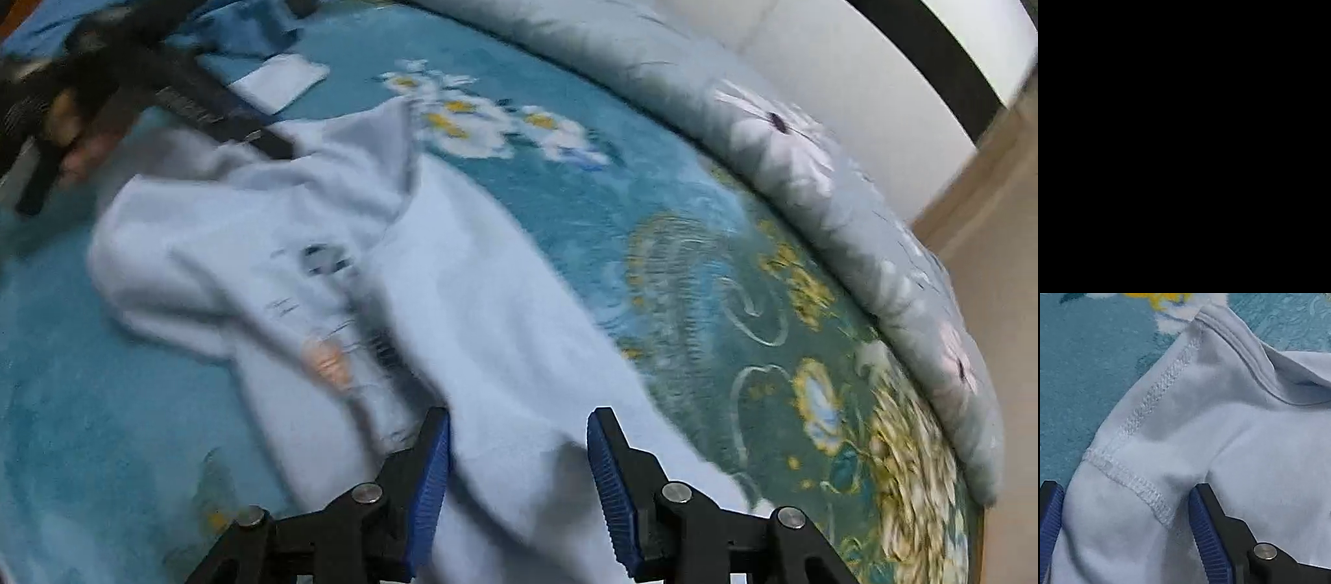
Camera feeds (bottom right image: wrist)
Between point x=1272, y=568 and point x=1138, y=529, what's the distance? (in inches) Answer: They're about 2.2 inches apart.
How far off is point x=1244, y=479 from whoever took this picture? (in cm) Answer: Close to 13.2 centimeters.
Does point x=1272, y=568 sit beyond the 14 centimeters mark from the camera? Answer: nope
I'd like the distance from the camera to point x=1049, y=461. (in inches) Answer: About 4.8 inches from the camera.
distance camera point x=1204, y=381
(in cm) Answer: I'd estimate 13.9 centimeters.
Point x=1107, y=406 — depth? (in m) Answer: Roughly 0.140 meters.
